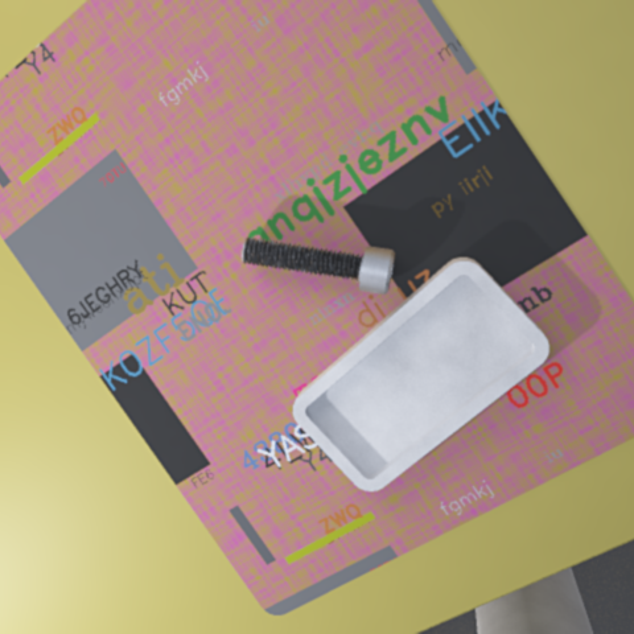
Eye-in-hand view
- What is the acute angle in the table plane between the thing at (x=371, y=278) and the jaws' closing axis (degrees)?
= 7
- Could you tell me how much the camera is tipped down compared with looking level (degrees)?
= 75
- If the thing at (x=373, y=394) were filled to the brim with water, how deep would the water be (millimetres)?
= 8
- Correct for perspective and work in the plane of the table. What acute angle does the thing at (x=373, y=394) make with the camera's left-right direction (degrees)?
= 44
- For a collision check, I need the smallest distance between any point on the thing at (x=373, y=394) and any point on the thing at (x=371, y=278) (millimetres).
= 11
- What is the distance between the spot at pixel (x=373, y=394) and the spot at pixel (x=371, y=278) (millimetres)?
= 73
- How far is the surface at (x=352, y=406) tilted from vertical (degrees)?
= 90
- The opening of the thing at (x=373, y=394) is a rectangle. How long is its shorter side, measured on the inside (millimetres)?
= 57
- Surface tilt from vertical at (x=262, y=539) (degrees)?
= 90
